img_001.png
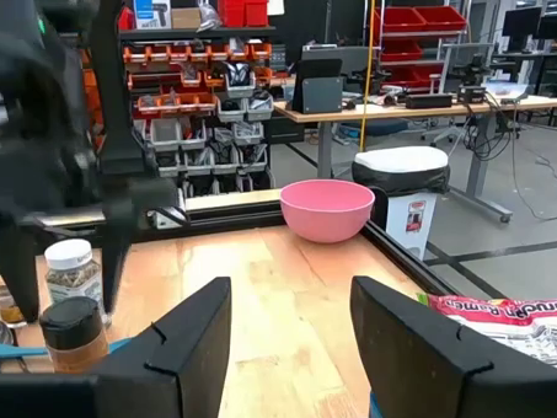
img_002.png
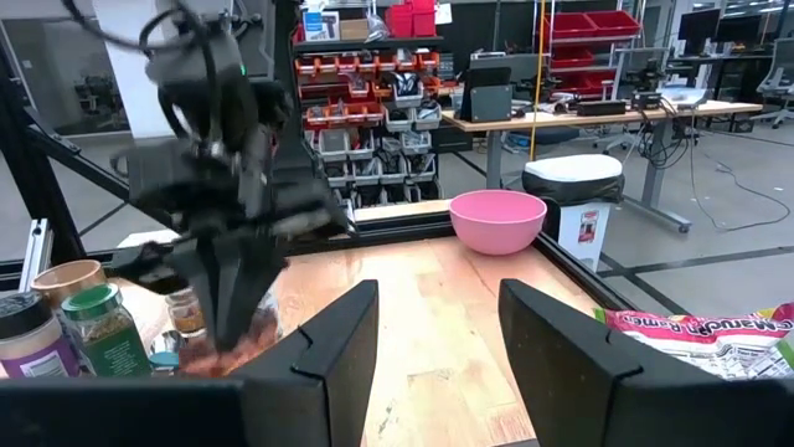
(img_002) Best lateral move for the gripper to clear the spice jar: right.
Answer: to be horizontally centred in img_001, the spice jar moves right.
